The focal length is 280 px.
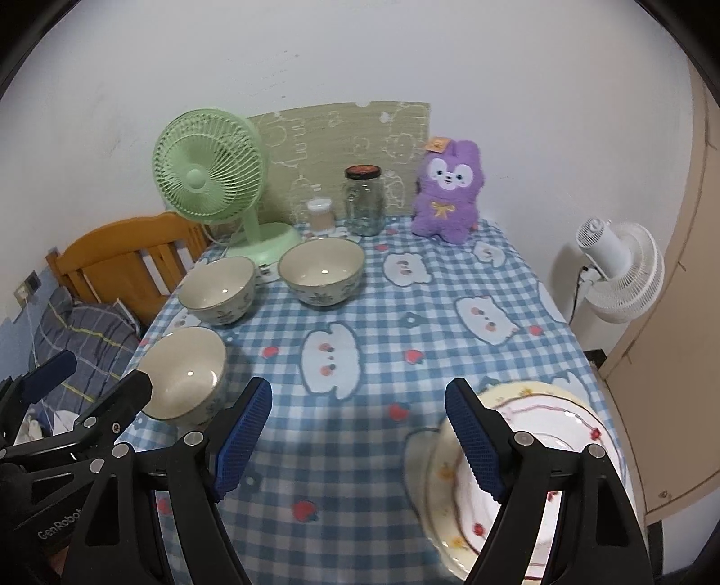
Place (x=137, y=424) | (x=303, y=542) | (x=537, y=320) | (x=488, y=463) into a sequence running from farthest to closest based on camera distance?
1. (x=537, y=320)
2. (x=137, y=424)
3. (x=303, y=542)
4. (x=488, y=463)

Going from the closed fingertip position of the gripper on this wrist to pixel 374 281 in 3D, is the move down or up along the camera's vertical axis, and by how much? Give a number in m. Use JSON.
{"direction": "up", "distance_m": 0.081}

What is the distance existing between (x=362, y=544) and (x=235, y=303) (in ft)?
1.044

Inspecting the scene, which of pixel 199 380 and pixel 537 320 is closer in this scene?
pixel 199 380

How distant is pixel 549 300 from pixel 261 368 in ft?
1.478

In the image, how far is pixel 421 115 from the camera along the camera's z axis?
464 millimetres

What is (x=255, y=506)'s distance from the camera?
0.670ft

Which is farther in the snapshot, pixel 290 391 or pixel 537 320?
pixel 537 320

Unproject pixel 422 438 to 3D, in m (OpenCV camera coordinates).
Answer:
(0.065, 0.130, 0.252)

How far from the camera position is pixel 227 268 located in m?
0.411

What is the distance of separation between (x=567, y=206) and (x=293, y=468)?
84.2cm

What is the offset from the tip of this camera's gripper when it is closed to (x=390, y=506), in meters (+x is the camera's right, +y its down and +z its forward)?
(0.028, 0.142, 0.074)

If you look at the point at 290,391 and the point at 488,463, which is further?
the point at 290,391

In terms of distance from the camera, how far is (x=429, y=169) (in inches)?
19.33

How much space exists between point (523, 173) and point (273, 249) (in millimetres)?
604

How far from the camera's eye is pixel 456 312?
38.5cm

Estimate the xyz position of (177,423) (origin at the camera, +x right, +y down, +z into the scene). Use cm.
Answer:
(-17.3, 11.0, 21.0)

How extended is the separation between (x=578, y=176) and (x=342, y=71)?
0.640 metres

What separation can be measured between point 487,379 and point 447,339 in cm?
7.6

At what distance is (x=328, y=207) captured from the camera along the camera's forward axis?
1.793ft

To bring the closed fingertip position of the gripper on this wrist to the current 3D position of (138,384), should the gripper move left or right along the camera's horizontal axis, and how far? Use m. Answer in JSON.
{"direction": "left", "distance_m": 0.110}

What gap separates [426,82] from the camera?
1.347 feet

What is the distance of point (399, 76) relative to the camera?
40.7 cm

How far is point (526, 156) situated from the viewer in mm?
494

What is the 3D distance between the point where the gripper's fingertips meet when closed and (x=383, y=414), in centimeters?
16.9

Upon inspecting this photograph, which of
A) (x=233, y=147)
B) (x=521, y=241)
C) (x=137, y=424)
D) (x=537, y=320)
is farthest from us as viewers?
(x=521, y=241)

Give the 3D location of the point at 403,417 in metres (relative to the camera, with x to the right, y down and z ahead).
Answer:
(0.048, 0.114, 0.273)
